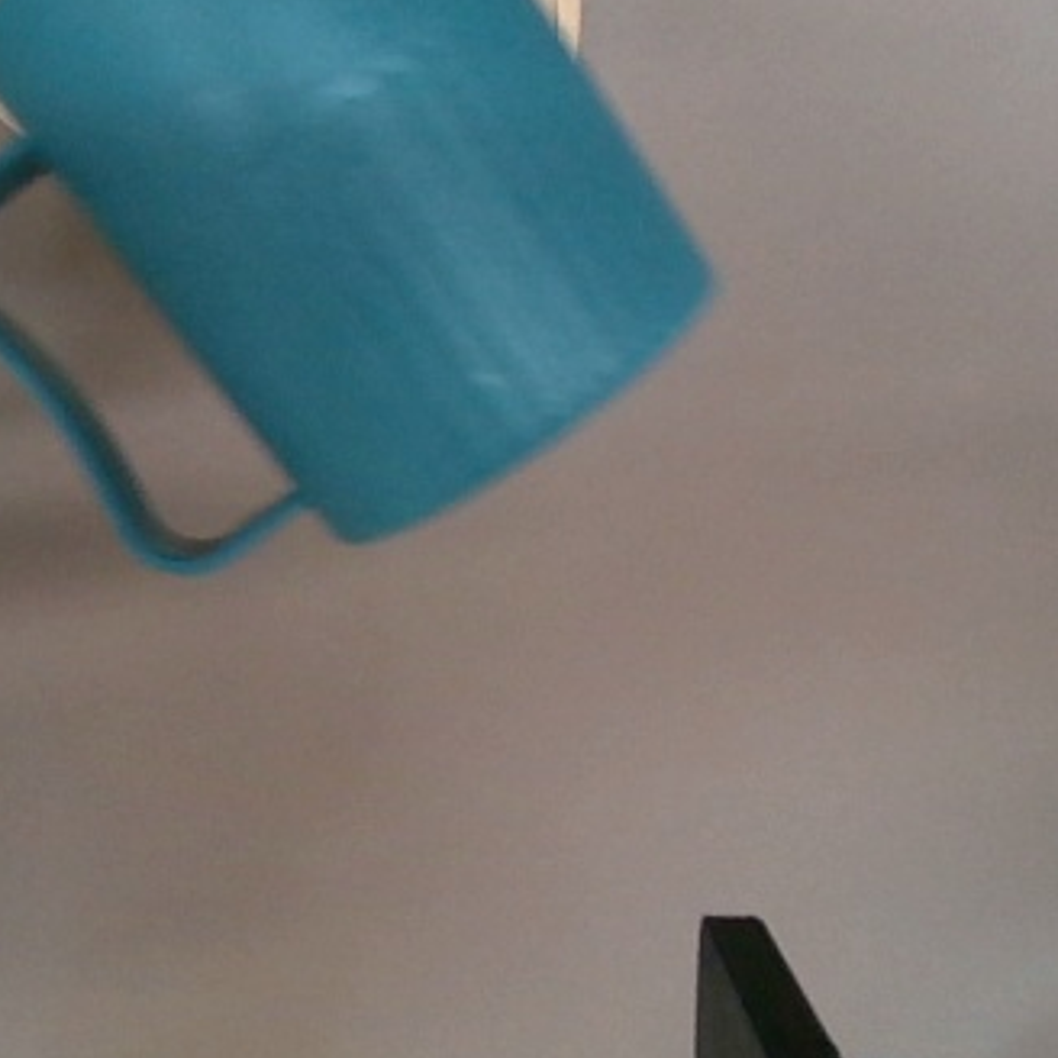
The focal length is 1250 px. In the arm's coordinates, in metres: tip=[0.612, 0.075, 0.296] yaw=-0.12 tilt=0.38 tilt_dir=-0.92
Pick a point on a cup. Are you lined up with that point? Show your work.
Cup: pixel (269, 46)
Where the gripper would land: (148, 355)
Error right in the picture ≈ 0.004 m
Error up in the picture ≈ 0.110 m
Picture right, in the arm's axes = (cos(yaw), sin(yaw)) = (cos(-0.12), sin(-0.12)) = (0.993, -0.120)
Picture up, in the arm's axes = (-sin(yaw), cos(yaw)) = (0.120, 0.993)
Move = error right × picture right + error up × picture up = 0.004 × (0.993, -0.120) + 0.110 × (0.120, 0.993) = (0.017, 0.109) m
New position = tip + move = (0.612, 0.075) + (0.017, 0.109) = (0.629, 0.184) m
Distance to move = √(0.017² + 0.109²) = 0.110 m
Lined up (within 0.02 m)? 0.110 ≥ 0.02, so no
